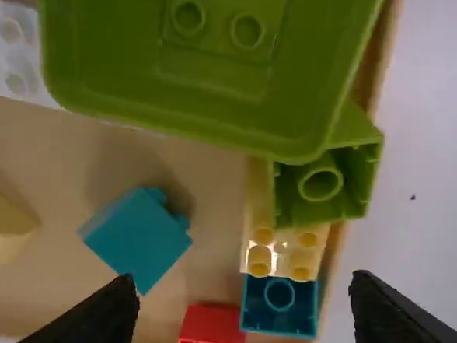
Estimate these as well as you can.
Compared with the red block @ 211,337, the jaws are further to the right in the image.
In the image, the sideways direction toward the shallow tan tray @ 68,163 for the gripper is left.
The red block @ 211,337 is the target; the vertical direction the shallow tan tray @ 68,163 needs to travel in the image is down.
